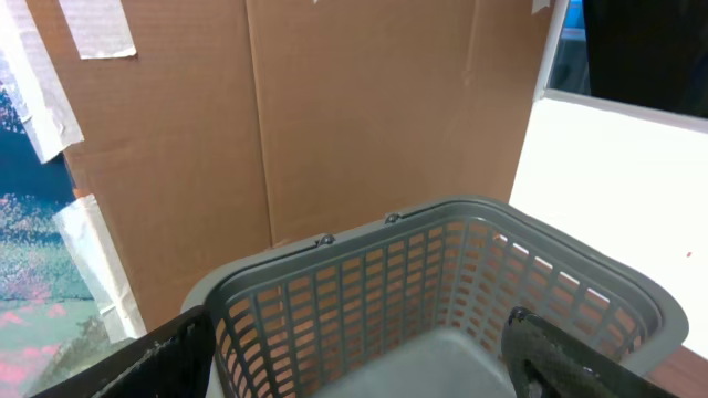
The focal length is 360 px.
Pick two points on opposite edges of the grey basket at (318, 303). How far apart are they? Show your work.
Actual size ≈ 45.0 cm
Opposite edges: (209, 308), (649, 279)
Size in the image = sqrt((649 - 209)^2 + (308 - 279)^2) = 441 px
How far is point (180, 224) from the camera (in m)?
0.46
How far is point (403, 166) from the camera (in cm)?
62.5
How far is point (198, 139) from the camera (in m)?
0.42
